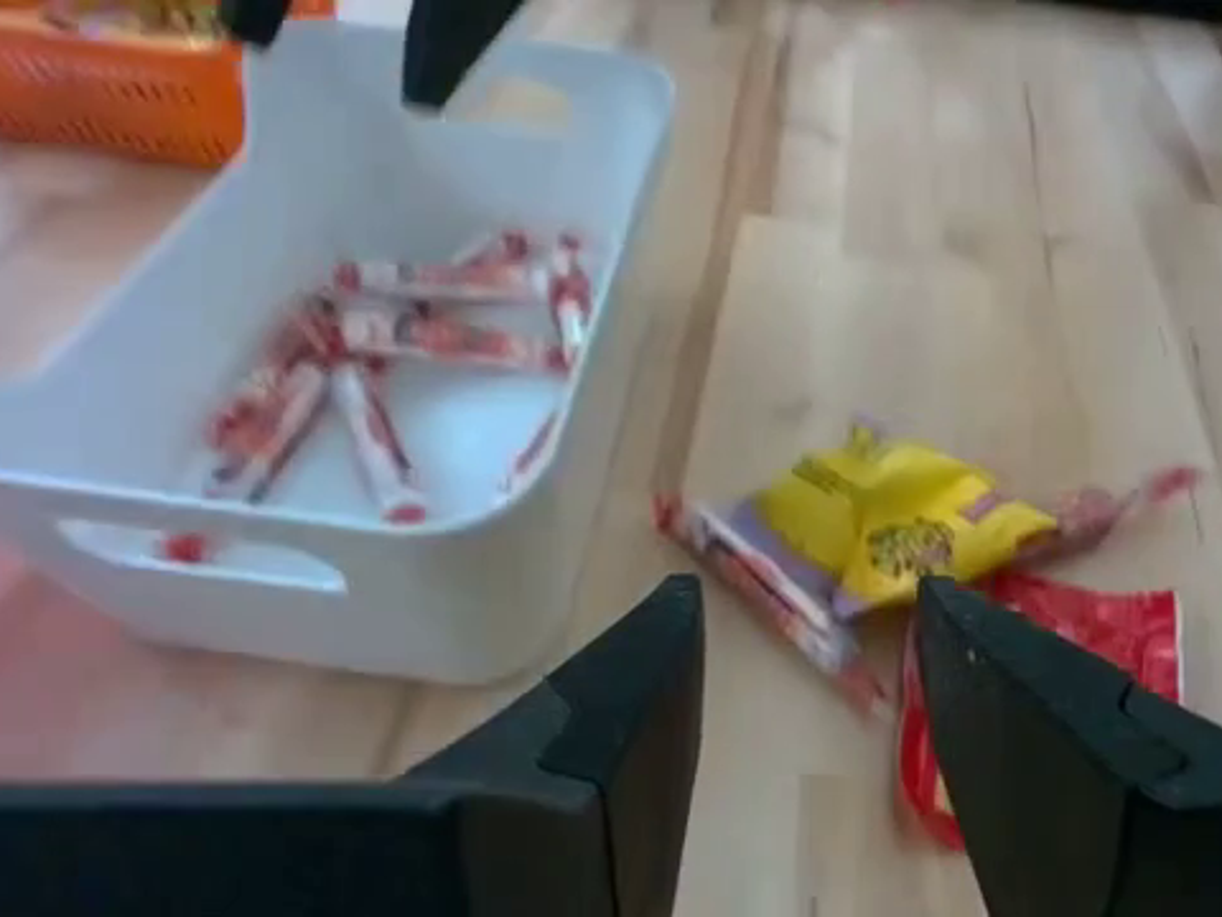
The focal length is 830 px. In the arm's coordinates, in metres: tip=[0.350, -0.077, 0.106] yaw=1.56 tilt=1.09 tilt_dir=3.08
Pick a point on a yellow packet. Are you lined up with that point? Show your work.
Yellow packet: pixel (897, 520)
Going straight down, the gripper lands at: (736, 866)
Error right in the picture ~ 0.042 m
Error up in the picture ~ 0.084 m
Picture right, in the arm's axes = (cos(yaw), sin(yaw)) = (cos(1.56), sin(1.56)) = (0.011, 1.000)
Picture up, in the arm's axes = (-sin(yaw), cos(yaw)) = (-1.000, 0.011)
Move = error right * picture right + error up * picture up = 0.042 * (0.011, 1.000) + 0.084 * (-1.000, 0.011) = (-0.084, 0.043) m
Goal = tip + move = (0.350, -0.077) + (-0.084, 0.043) = (0.266, -0.034) m
Distance to move = sqrt((-0.084)**2 + 0.043**2) = 0.094 m
Lined up (within 0.02 m)? 0.094 >= 0.02, so no
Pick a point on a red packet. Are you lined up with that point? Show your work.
Red packet: pixel (1118, 627)
Going straight down, the gripper lands at: (736, 866)
Error right in the picture ~ 0.105 m
Error up in the picture ~ 0.061 m
Picture right, in the arm's axes = (cos(yaw), sin(yaw)) = (cos(1.56), sin(1.56)) = (0.011, 1.000)
Picture up, in the arm's axes = (-sin(yaw), cos(yaw)) = (-1.000, 0.011)
Move = error right * picture right + error up * picture up = 0.105 * (0.011, 1.000) + 0.061 * (-1.000, 0.011) = (-0.060, 0.106) m
Goal = tip + move = (0.350, -0.077) + (-0.060, 0.106) = (0.290, 0.029) m
Distance to move = sqrt((-0.060)**2 + 0.106**2) = 0.122 m
Lined up (within 0.02 m)? 0.122 >= 0.02, so no
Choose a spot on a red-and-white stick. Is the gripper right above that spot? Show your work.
Red-and-white stick: pixel (757, 584)
Going straight down, the gripper lands at: (736, 866)
Error right in the picture ~ 0.004 m
Error up in the picture ~ 0.070 m
Picture right, in the arm's axes = (cos(yaw), sin(yaw)) = (cos(1.56), sin(1.56)) = (0.011, 1.000)
Picture up, in the arm's axes = (-sin(yaw), cos(yaw)) = (-1.000, 0.011)
Move = error right * picture right + error up * picture up = 0.004 * (0.011, 1.000) + 0.070 * (-1.000, 0.011) = (-0.070, 0.005) m
Goal = tip + move = (0.350, -0.077) + (-0.070, 0.005) = (0.280, -0.072) m
Distance to move = sqrt((-0.070)**2 + 0.005**2) = 0.070 m
Lined up (within 0.02 m)? 0.070 >= 0.02, so no
